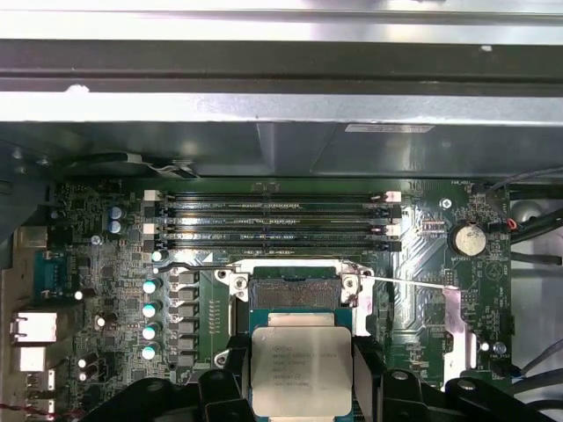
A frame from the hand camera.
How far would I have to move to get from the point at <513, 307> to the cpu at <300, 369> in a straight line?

185 mm

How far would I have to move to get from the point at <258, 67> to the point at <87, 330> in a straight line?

219 mm

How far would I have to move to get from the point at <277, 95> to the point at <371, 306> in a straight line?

176 mm

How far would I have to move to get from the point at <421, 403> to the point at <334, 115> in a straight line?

79 mm

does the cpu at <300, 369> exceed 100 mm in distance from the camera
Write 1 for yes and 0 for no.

1

